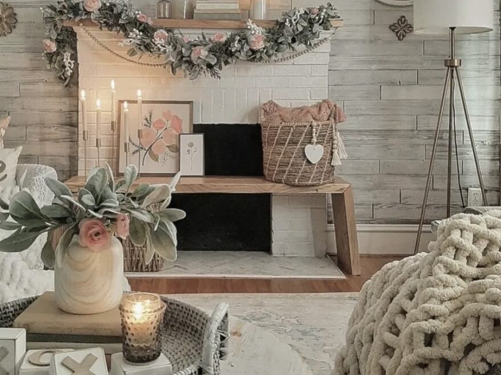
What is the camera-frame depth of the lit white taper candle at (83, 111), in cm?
380.3
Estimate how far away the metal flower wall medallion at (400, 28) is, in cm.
393.4
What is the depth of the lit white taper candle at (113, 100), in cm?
381.8
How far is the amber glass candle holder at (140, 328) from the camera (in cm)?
116.4
